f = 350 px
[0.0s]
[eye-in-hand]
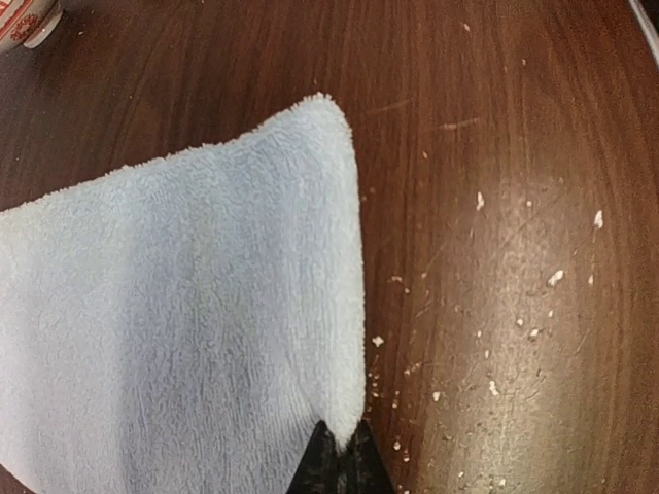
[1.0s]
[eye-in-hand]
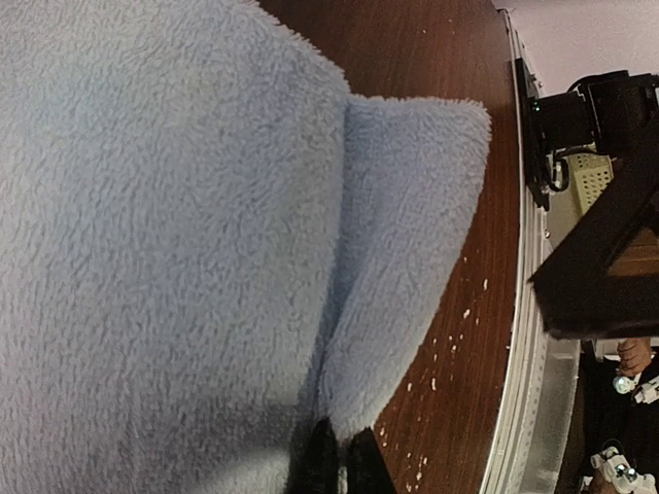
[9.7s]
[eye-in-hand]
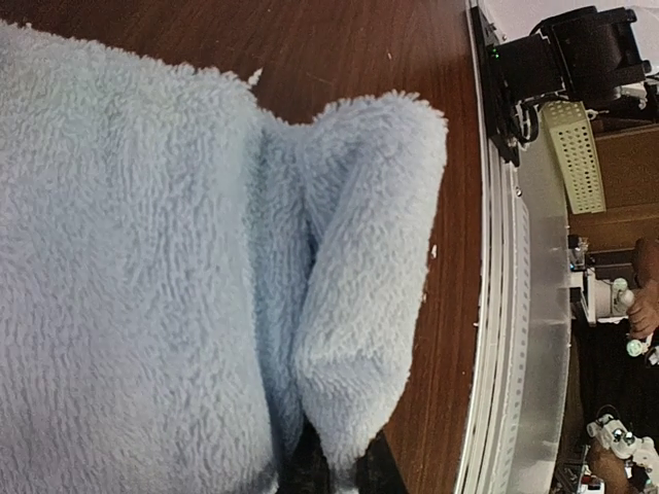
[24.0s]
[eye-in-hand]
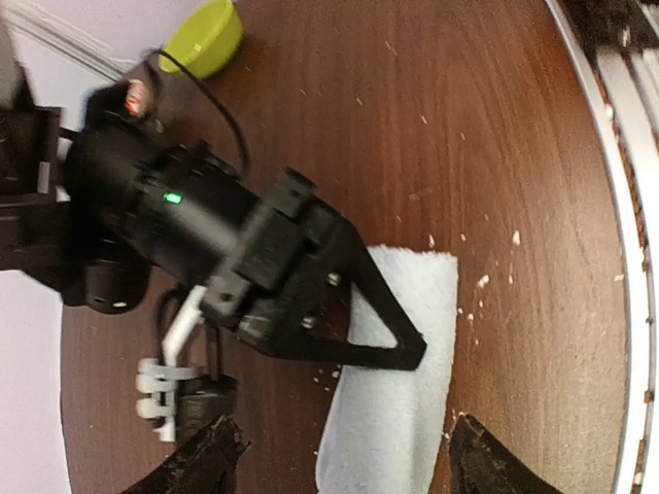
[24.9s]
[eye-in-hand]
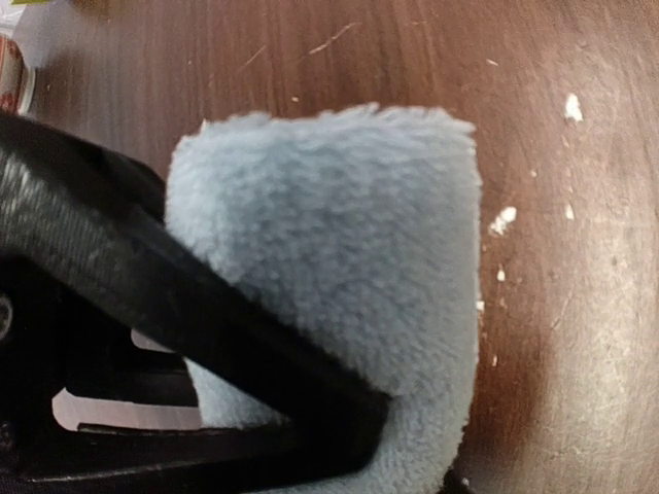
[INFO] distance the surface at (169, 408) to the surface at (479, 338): 154 mm
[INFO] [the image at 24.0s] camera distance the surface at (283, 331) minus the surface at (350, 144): -126 mm
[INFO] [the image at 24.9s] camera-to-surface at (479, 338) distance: 83 mm
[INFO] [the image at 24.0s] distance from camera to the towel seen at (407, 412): 175 mm
